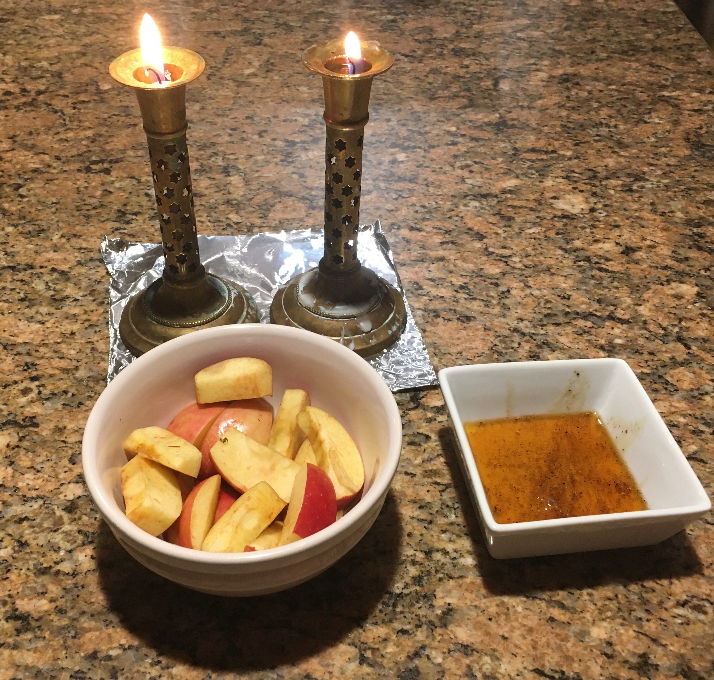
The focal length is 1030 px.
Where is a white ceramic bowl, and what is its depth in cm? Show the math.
Pixel: (176, 390)
Endpoints: (84, 473), (399, 422)
Apparent span = sqrt((399 - 84)**2 + (473 - 422)**2) = 319 px
True span ~ 14.5 cm
Distance = focal length * true span / apparent span = 1030 * 14.5 / 319 = 46.8 cm
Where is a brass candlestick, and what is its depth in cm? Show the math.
Pixel: (339, 267)
Endpoints: (341, 42), (343, 342)
Apparent span = sqrt((343 - 341)**2 + (342 - 42)**2) = 300 px
True span ~ 16.9 cm
Distance = focal length * true span / apparent span = 1030 * 16.9 / 300 = 58.0 cm
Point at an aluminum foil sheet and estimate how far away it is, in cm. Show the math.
Pixel: (264, 283)
Endpoints: (104, 260), (410, 311)
Apparent span = sqrt((410 - 104)**2 + (311 - 260)**2) = 310 px
True span ~ 19.3 cm
Distance = focal length * true span / apparent span = 1030 * 19.3 / 310 = 64.1 cm
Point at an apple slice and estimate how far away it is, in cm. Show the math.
Pixel: (334, 452)
Endpoints: (310, 406), (356, 495)
Apparent span = sqrt((356 - 310)**2 + (495 - 406)**2) = 100 px
True span ~ 4.6 cm
Distance = focal length * true span / apparent span = 1030 * 4.6 / 100 = 47.4 cm
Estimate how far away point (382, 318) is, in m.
0.59
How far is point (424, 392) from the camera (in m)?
0.56
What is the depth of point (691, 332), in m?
0.61
